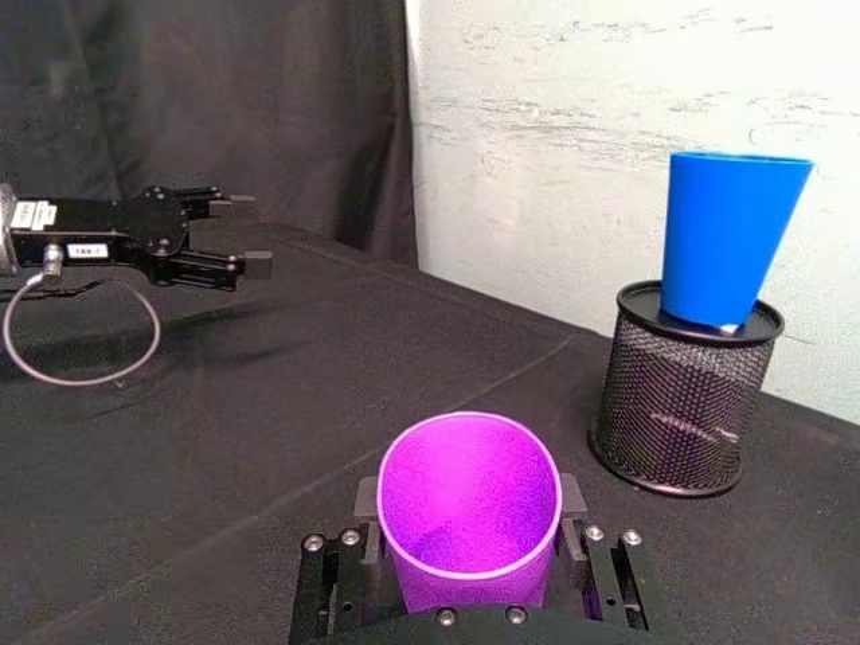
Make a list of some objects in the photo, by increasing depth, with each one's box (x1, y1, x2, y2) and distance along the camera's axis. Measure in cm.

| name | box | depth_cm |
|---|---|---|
| blue cup | [661, 152, 813, 329] | 24.3 |
| black mesh pencil holder | [590, 281, 783, 497] | 26.9 |

